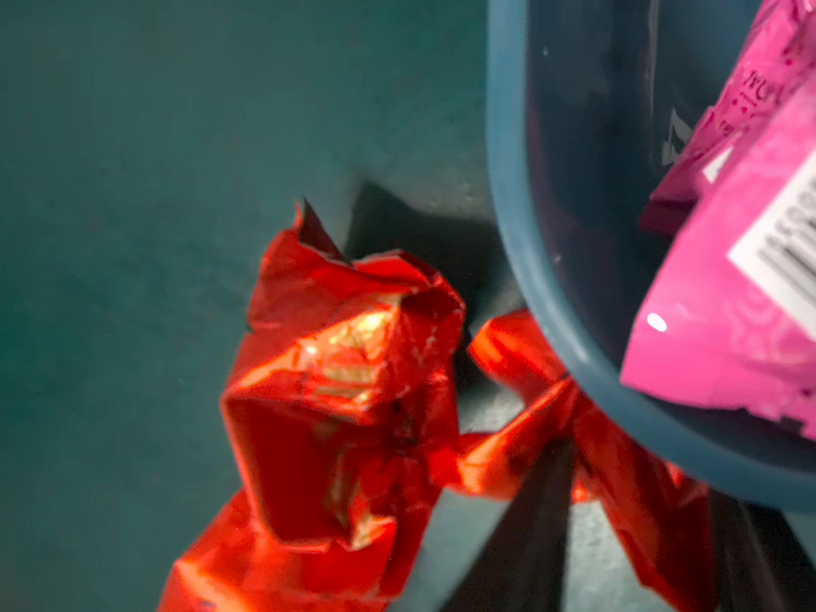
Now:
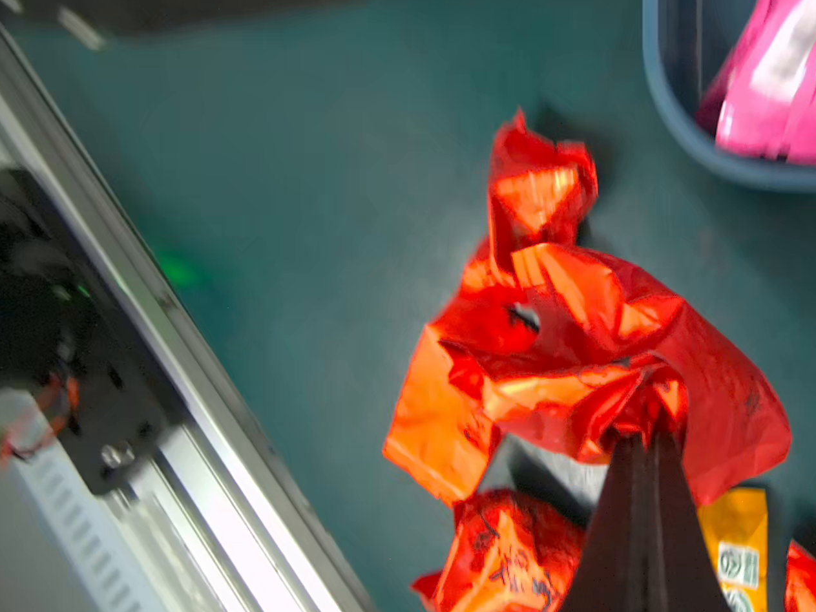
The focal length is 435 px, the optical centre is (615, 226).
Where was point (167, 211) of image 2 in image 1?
out of view
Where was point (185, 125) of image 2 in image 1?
out of view
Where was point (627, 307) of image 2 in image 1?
moved
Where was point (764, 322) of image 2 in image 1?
hidden
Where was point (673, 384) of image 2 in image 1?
moved
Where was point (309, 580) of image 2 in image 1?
out of view
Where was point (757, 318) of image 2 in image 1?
hidden
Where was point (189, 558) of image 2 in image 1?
out of view
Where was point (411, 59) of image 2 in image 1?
[173, 64]
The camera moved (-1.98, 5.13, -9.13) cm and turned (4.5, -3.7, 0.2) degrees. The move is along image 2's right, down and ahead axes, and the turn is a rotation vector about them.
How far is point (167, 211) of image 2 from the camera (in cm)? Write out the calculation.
In image 1: out of view, so can't triangulate
Depth ~ 26.8 cm
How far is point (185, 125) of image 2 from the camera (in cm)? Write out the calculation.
In image 1: out of view, so can't triangulate
Depth ~ 26.8 cm
